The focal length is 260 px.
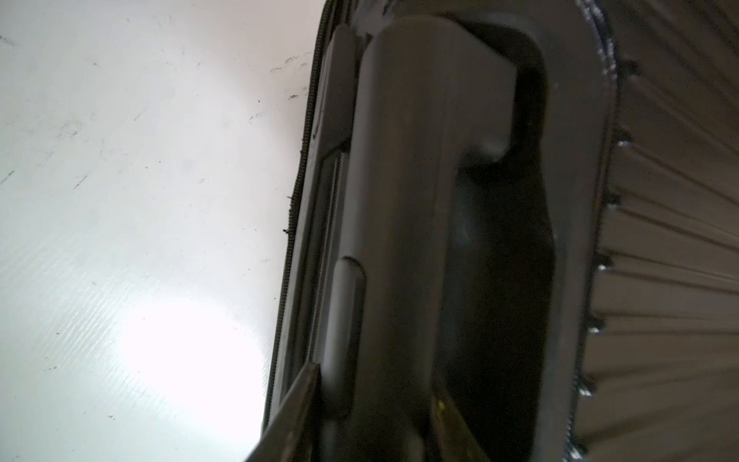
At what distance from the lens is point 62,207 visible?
0.184m

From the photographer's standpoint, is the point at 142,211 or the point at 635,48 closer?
the point at 635,48

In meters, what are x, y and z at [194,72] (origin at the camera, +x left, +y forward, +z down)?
(0.142, 0.209, -0.119)

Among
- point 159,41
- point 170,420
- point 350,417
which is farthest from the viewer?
point 170,420

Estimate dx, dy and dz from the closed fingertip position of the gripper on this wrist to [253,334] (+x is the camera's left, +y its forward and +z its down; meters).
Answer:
(0.109, 0.147, 0.042)

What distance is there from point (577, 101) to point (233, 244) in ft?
0.799

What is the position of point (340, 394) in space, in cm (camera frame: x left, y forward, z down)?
(0.7, 6.4, 3.8)

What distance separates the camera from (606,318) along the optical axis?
0.081 m

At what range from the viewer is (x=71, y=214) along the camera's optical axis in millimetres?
186

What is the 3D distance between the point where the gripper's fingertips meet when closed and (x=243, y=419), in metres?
0.226

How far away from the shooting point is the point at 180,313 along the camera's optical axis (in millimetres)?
218

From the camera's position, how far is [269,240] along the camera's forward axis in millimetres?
243

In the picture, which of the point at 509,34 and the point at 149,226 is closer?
the point at 509,34

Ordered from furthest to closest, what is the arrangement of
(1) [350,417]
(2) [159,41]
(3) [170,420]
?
(3) [170,420] > (2) [159,41] > (1) [350,417]

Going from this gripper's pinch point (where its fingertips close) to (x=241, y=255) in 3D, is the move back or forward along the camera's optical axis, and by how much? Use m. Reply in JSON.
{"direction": "forward", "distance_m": 0.138}

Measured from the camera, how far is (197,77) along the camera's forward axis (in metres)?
0.210

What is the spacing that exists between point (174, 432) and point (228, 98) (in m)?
0.273

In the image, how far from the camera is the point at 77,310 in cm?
19.1

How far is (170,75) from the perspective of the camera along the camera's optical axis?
20.3cm

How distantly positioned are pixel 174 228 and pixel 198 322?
0.078m

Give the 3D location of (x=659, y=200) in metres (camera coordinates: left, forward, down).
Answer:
(-0.103, 0.091, -0.010)

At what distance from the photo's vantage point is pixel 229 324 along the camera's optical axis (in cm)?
23.4

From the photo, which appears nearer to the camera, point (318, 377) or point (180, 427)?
point (318, 377)

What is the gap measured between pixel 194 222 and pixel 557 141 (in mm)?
248

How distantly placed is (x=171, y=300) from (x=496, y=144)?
25.8cm

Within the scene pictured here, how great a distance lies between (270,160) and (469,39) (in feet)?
0.678

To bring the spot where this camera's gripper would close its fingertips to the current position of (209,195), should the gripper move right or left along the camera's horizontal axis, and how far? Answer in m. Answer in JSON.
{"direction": "left", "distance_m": 0.135}
